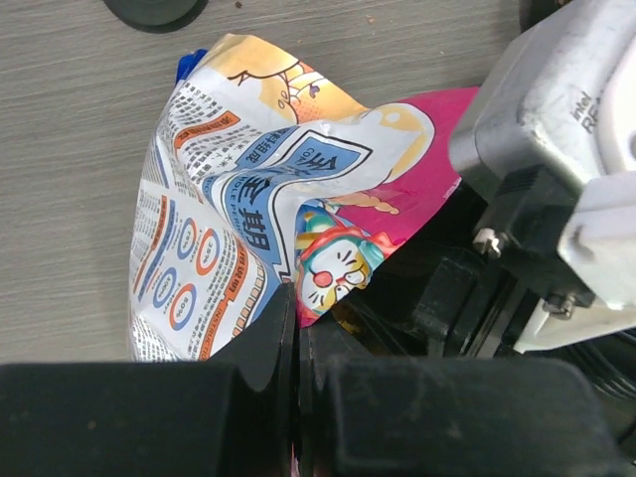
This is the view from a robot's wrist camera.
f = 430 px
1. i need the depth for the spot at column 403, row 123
6.9 inches
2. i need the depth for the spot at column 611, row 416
5.0 inches
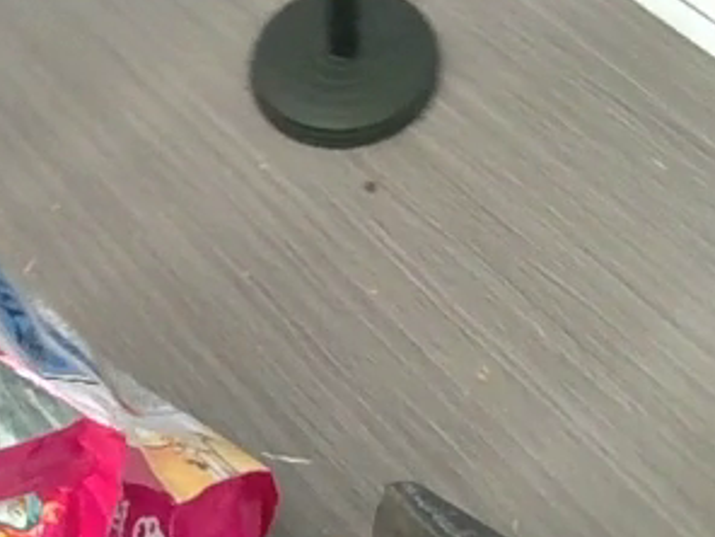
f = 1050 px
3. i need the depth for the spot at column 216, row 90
25.3 inches
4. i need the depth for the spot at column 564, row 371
21.8 inches
